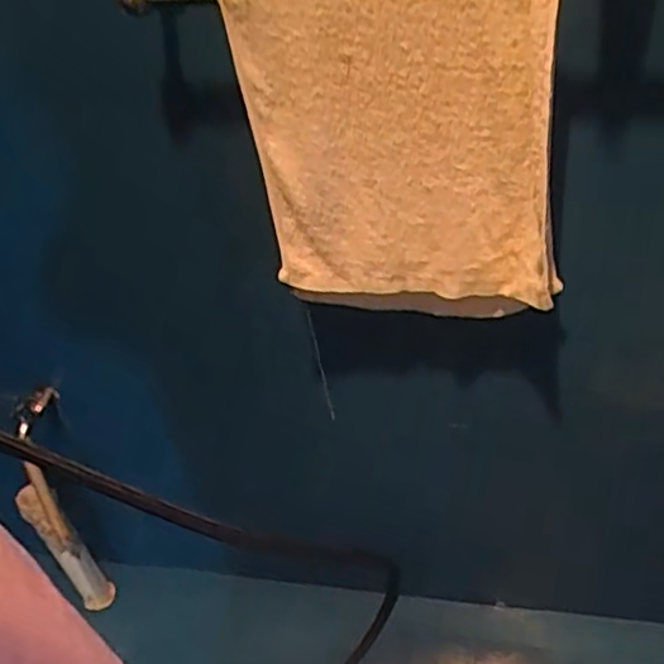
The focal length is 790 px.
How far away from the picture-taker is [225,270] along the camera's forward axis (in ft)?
3.720

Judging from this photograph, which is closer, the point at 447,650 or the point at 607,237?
the point at 607,237

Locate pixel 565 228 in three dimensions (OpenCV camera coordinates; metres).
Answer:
(0.338, -0.150, 1.133)

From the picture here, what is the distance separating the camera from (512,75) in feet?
2.272

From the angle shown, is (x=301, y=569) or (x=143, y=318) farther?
(x=301, y=569)

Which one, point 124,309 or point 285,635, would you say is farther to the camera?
point 285,635

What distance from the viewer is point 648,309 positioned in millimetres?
1225

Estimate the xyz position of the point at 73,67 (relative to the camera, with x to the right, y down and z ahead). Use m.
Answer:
(-0.320, -0.329, 1.053)

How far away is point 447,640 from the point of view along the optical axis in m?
1.367

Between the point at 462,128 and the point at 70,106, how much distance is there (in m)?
0.592

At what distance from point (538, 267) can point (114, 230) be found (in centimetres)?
65.1

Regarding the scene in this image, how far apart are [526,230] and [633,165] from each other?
0.241 metres

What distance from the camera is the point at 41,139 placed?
1.153m

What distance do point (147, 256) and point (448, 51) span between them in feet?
2.042

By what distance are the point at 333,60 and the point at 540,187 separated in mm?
226

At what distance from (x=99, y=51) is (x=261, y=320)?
39.8 centimetres

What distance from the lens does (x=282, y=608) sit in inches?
58.73

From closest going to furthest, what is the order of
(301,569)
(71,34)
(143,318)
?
(71,34)
(143,318)
(301,569)

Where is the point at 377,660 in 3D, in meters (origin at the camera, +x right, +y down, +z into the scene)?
(0.079, 0.571, 1.346)

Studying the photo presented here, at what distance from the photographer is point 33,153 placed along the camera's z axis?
1170mm

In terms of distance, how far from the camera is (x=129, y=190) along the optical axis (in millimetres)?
1135

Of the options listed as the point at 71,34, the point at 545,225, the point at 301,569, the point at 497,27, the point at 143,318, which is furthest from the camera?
the point at 301,569

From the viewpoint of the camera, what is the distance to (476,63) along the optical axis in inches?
27.69
